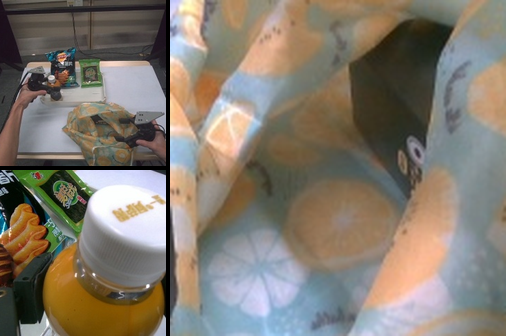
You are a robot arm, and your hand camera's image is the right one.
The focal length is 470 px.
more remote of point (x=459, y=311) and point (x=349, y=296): point (x=349, y=296)
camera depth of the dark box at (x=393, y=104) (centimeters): 21.4
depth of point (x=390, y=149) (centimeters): 22.9
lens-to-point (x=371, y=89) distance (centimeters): 23.1
